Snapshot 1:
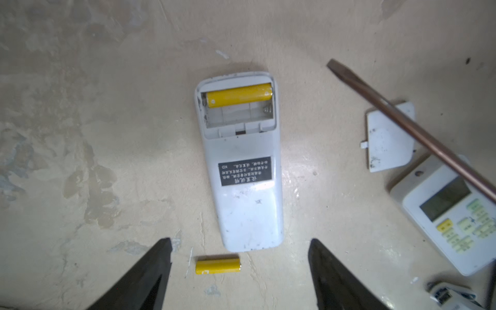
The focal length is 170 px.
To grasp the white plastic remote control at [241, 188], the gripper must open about 5.3 cm.
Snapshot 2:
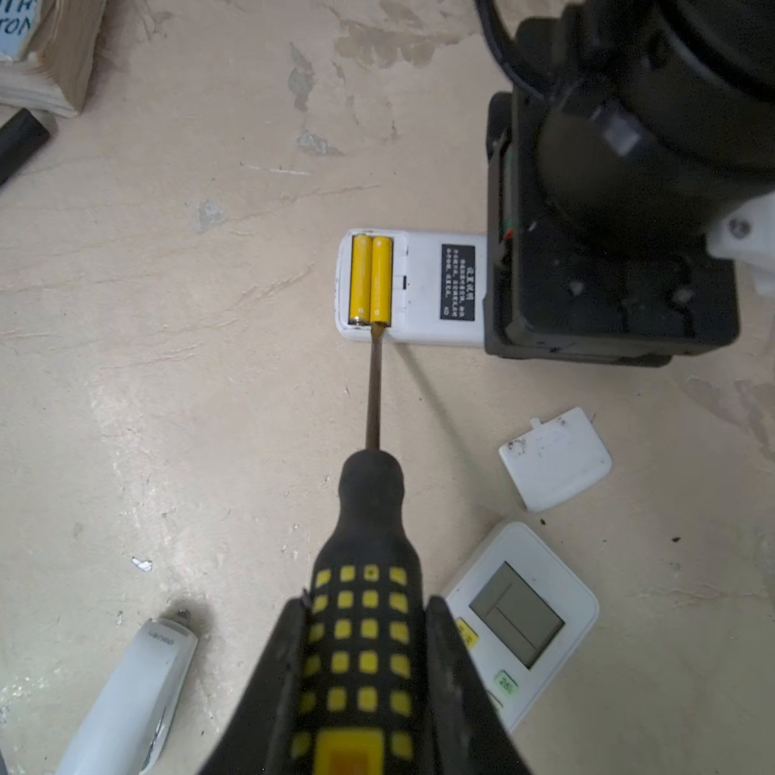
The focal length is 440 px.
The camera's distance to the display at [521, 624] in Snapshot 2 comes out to 19.2 cm.
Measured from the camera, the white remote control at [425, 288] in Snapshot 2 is 21.0 cm away.
